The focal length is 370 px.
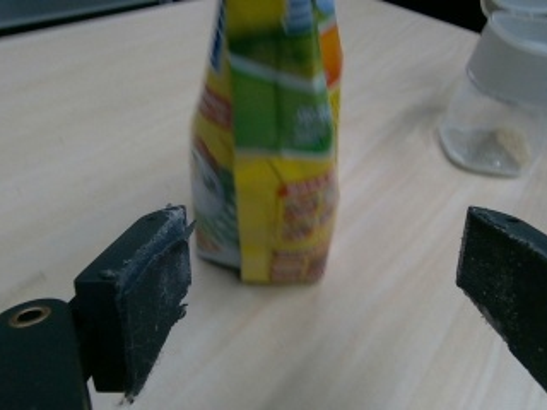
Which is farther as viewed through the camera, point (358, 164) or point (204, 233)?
point (358, 164)

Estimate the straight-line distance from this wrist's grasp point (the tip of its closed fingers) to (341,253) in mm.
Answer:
124

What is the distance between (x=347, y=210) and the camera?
0.849 feet

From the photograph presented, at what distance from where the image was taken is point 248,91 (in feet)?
0.372

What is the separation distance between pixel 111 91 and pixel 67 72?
57 millimetres

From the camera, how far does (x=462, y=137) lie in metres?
0.294

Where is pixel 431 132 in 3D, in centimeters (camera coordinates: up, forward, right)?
(6.8, 34.0, 14.9)

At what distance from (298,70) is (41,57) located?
37.8 centimetres

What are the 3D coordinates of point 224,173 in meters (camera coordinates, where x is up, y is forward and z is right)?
(0.012, 0.142, -0.018)

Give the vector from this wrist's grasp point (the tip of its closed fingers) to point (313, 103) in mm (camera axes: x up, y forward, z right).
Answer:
(39, 2, -3)

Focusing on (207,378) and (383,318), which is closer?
(207,378)

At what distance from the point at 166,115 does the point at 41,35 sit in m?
0.215

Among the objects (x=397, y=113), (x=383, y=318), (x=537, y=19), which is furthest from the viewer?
(x=397, y=113)

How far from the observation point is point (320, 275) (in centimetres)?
20.6

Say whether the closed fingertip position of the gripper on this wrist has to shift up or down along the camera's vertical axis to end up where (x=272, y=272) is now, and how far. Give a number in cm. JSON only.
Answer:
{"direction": "down", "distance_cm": 2.7}

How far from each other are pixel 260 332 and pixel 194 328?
0.034 metres

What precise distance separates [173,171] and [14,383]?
9.15 inches

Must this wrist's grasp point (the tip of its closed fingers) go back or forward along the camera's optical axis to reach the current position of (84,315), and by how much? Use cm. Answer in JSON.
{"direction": "back", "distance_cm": 4.6}

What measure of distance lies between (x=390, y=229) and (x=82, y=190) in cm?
20.9

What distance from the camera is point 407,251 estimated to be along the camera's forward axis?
0.774 ft

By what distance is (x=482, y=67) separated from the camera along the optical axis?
26.1cm

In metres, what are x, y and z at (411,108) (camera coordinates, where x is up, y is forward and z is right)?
(0.098, 0.369, 0.140)

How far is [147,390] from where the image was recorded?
16.9cm

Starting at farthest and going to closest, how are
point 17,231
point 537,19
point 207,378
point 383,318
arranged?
1. point 537,19
2. point 17,231
3. point 383,318
4. point 207,378

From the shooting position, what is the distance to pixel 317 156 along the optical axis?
5.07 inches

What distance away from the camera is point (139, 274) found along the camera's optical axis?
0.233 feet

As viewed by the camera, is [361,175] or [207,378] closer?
[207,378]
